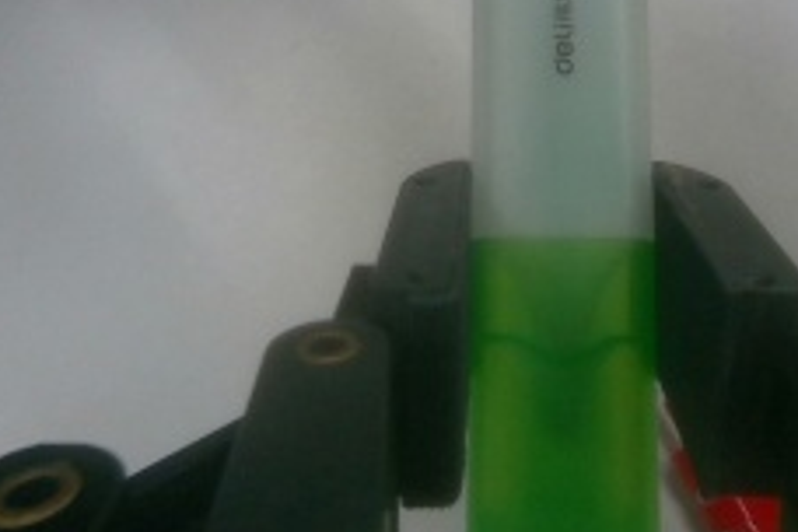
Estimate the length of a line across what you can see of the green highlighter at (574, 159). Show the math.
Real span ≈ 1.9 cm
Edge pixels: (474, 159), (649, 159)
Apparent span = 649 − 474 = 175 px
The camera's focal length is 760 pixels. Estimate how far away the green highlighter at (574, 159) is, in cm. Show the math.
Distance from the camera = focal length × real span ÷ apparent span = 760 × 1.9 ÷ 175 = 8.3 cm
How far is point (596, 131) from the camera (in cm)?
8.1
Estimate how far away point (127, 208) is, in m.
0.178
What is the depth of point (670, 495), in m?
0.142
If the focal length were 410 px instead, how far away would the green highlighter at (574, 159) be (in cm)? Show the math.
Distance from the camera = focal length × real span ÷ apparent span = 410 × 1.9 ÷ 175 = 4.5 cm
